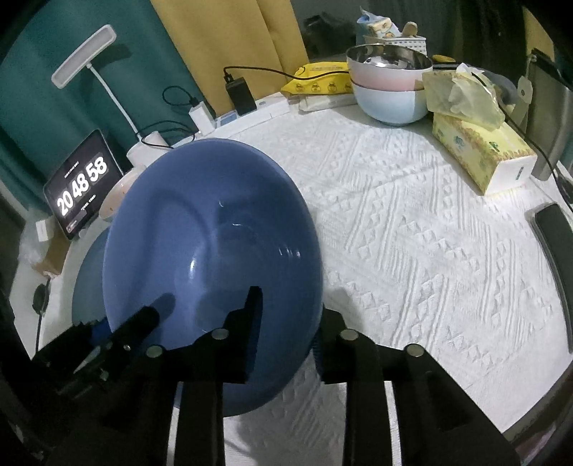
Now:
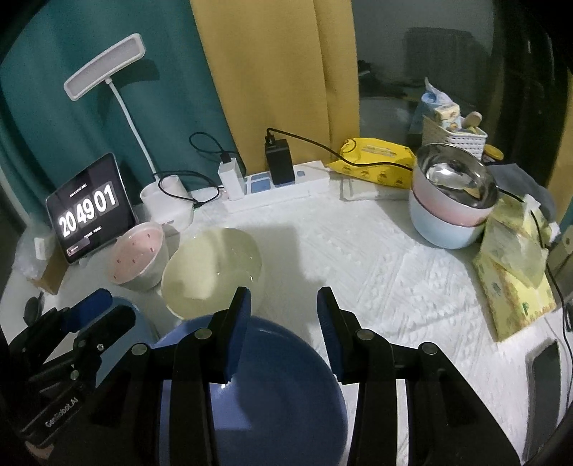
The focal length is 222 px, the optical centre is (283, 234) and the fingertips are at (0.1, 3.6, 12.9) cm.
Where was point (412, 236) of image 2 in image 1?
[366, 123]
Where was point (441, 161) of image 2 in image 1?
[374, 55]
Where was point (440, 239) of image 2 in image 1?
[390, 113]
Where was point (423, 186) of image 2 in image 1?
[356, 69]
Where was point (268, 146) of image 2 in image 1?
[227, 83]
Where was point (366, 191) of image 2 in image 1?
[320, 101]
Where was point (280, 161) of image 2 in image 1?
[241, 94]
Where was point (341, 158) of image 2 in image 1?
[292, 79]
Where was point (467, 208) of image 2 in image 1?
[397, 72]
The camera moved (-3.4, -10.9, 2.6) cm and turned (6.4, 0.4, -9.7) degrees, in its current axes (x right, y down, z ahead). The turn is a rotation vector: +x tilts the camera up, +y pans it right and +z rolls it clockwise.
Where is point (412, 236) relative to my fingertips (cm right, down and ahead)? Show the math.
Match in image 1: (366, 123)
Lens distortion: too large to triangulate
Estimated depth ≈ 27.0 cm
Right of the camera ≈ 17.7 cm
Down from the camera ≈ 0.2 cm
Offset = (right, down, depth) - fingertips = (17.7, 0.2, 27.0) - (0.1, 3.6, 12.9) = (17.6, -3.4, 14.1) cm
Would closing now pinch that exact spot? no
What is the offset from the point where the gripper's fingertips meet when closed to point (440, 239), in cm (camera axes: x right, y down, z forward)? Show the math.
Match in image 1: (390, 113)
Lens distortion: too large to triangulate
Estimated depth ≈ 21.6 cm
Right of the camera ≈ 18.7 cm
Down from the camera ≈ 0.6 cm
Offset = (right, down, depth) - fingertips = (18.7, 0.6, 21.6) - (0.1, 3.6, 12.9) = (18.6, -3.0, 8.7) cm
Would closing now pinch that exact spot? no
